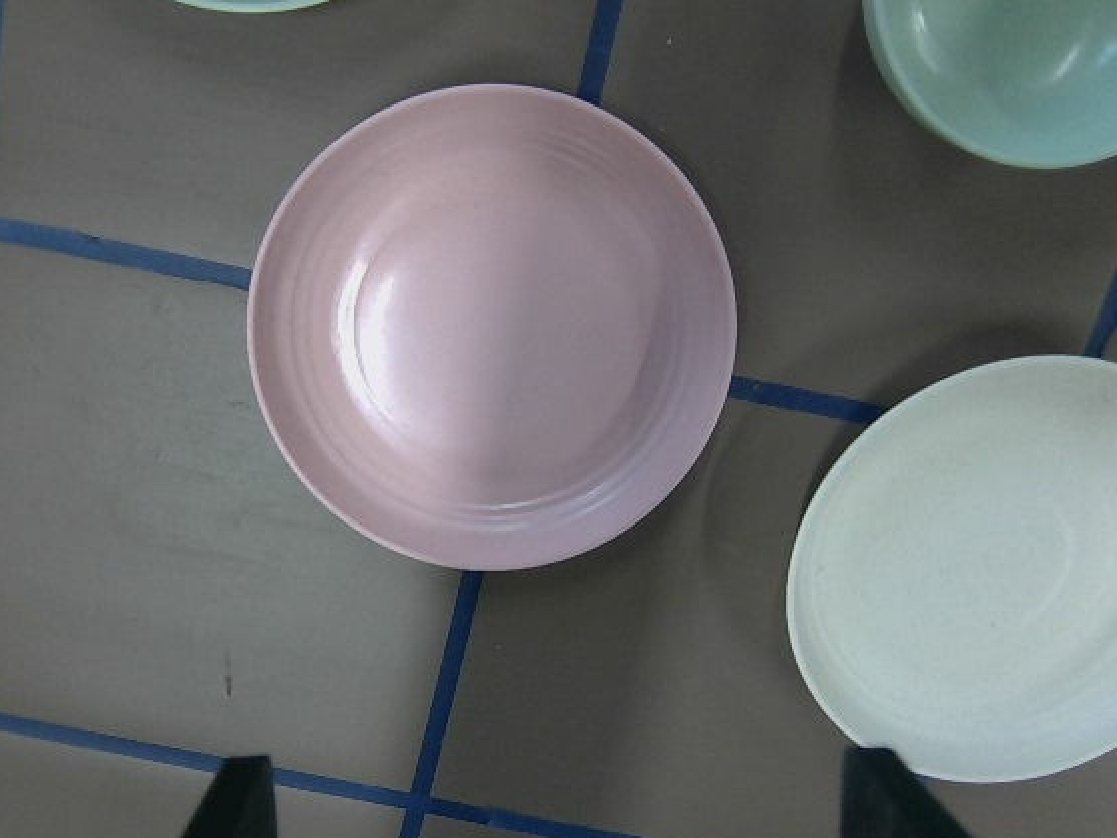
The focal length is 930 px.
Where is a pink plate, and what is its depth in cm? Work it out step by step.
Position in the image: (495, 318)
Endpoints: (250, 326), (734, 326)
Apparent span = 734 − 250 = 484 px
Actual span ≈ 19.8 cm
Distance from the camera = focal length × actual span / apparent span = 930 × 19.8 / 484 = 38.0 cm
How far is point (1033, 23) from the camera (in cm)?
34.6
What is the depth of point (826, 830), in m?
0.455
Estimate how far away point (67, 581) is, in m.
0.420
